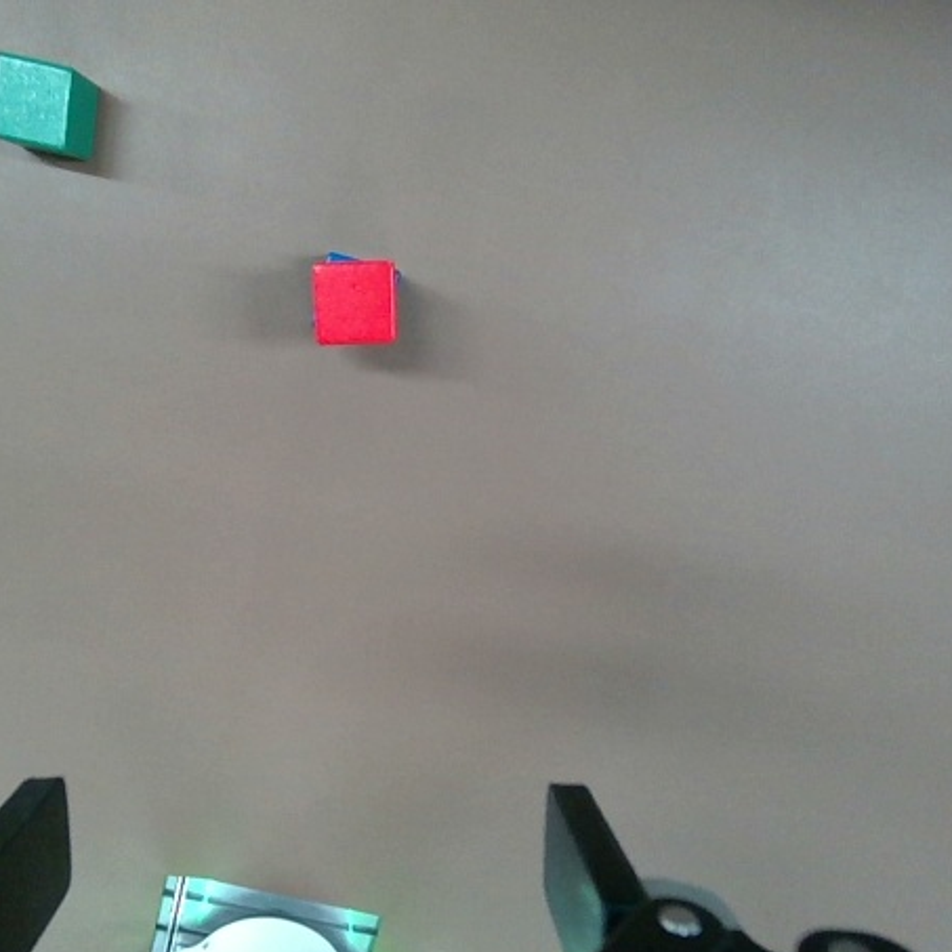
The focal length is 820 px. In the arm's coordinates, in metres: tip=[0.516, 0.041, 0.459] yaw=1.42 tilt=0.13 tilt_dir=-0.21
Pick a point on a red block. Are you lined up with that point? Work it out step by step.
Red block: pixel (354, 305)
Where the gripper would land: (354, 435)
Error right in the image ≈ 0.002 m
Error up in the image ≈ 0.096 m
Image right, in the arm's axes = (cos(yaw), sin(yaw)) = (cos(1.42), sin(1.42)) = (0.150, 0.989)
Image up, in the arm's axes = (-sin(yaw), cos(yaw)) = (-0.989, 0.150)
Move = error right × image right + error up × image up = 0.002 × (0.150, 0.989) + 0.096 × (-0.989, 0.150) = (-0.095, 0.016) m
New position = tip + move = (0.516, 0.041) + (-0.095, 0.016) = (0.421, 0.057) m
Length of the move = √((-0.095)² + 0.016²) = 0.096 m
Lined up (within 0.02 m)? 0.096 ≥ 0.02, so no
